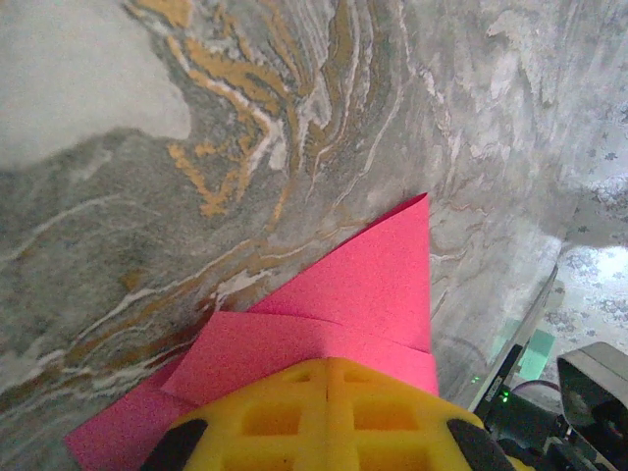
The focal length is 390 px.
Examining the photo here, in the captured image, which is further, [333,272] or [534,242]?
[534,242]

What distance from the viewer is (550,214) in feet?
1.13

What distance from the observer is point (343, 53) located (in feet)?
0.22

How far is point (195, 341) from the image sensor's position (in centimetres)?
6.1

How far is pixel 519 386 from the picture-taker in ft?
1.79

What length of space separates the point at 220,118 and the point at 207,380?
0.04m

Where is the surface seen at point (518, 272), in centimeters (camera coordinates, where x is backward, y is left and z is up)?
(-30.6, -16.0, -2.9)

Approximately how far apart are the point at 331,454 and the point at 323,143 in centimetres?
5.0

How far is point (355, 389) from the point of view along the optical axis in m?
0.07

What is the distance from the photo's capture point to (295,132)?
0.06 meters

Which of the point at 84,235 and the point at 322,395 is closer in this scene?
the point at 84,235

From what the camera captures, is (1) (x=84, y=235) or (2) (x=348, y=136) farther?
(2) (x=348, y=136)

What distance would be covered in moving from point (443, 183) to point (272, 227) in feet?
0.24

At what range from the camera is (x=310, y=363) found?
8.6 cm

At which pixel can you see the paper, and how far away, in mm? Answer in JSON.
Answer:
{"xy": [373, 285], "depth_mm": 97}

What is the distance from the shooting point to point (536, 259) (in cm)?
36.9

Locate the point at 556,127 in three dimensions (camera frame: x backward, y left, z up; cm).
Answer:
(-23.5, -14.7, 6.7)

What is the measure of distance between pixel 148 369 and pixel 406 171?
0.07 meters
